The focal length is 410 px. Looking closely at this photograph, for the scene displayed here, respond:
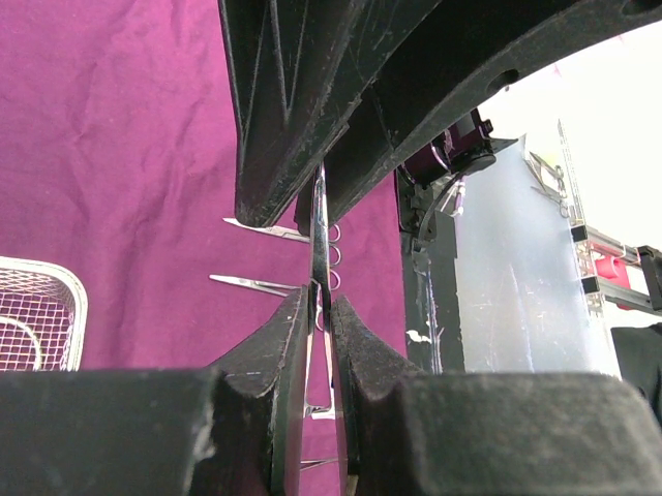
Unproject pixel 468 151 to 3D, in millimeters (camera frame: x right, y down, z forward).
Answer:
(164, -112, 456)

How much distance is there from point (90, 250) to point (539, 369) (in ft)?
2.024

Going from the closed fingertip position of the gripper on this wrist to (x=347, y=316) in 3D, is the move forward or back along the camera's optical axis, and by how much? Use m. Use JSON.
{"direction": "back", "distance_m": 0.033}

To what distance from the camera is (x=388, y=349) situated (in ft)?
0.301

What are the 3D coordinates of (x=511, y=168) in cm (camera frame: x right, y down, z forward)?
(34.5, -15.0, 73.9)

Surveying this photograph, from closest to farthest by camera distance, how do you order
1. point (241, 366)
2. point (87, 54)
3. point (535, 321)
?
point (241, 366)
point (87, 54)
point (535, 321)

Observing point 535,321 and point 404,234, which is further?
point 535,321

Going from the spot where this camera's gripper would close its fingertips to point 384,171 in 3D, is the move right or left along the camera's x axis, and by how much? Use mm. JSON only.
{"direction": "right", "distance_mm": 22}

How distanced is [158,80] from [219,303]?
0.717 feet

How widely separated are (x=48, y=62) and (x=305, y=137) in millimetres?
335

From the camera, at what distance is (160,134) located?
14.38 inches

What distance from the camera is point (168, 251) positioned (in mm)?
341

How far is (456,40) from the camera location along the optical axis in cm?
11.2

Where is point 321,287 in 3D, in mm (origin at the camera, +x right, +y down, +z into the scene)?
(-1, 13, 143)

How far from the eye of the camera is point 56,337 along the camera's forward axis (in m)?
0.279

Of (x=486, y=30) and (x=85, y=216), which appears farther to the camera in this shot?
(x=85, y=216)

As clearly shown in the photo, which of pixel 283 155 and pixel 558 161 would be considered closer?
pixel 283 155

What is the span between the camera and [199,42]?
0.418 metres

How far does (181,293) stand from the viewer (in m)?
0.338

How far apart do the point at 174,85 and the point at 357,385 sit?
398 mm

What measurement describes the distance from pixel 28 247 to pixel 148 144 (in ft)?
0.422

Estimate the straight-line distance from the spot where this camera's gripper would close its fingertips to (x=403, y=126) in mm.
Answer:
68

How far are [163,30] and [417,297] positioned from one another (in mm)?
402

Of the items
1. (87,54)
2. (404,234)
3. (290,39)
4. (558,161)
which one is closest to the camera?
(290,39)

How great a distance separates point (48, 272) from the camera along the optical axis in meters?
0.232

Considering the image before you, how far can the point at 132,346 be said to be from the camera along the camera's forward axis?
30.5 centimetres

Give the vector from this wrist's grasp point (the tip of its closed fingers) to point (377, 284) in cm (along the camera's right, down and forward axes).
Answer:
(6.4, 2.0, 31.5)
